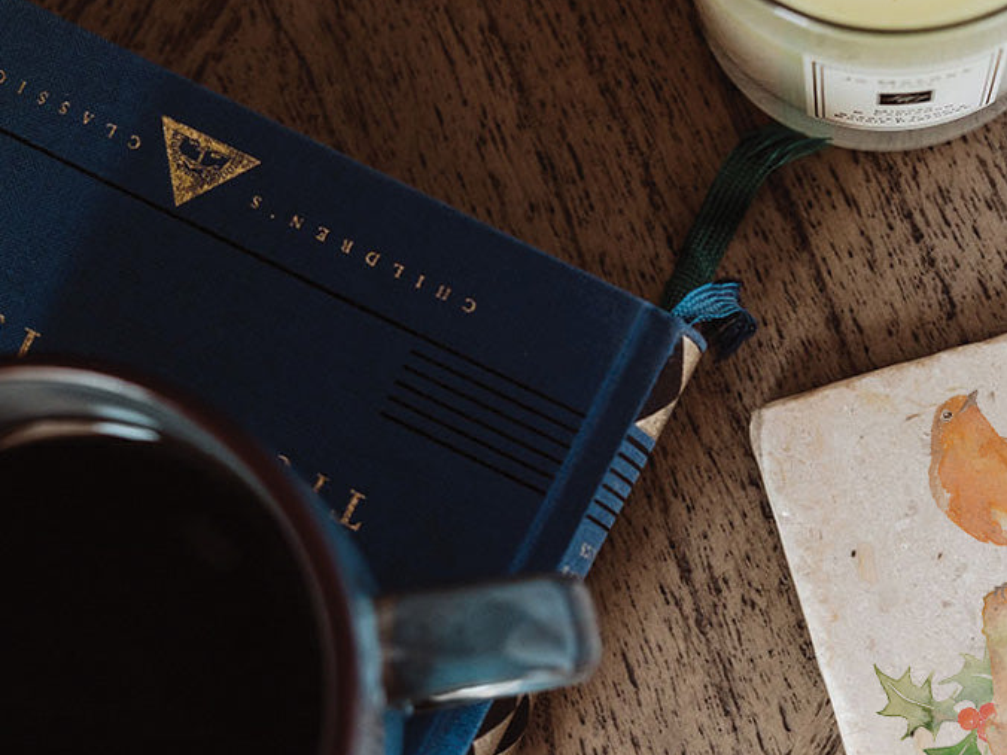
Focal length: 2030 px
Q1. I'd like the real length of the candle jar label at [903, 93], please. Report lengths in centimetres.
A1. 3.3

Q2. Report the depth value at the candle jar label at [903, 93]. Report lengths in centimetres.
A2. 34.6

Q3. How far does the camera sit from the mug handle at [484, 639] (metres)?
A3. 0.286

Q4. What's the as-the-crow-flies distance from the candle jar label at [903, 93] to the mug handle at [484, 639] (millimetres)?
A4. 124

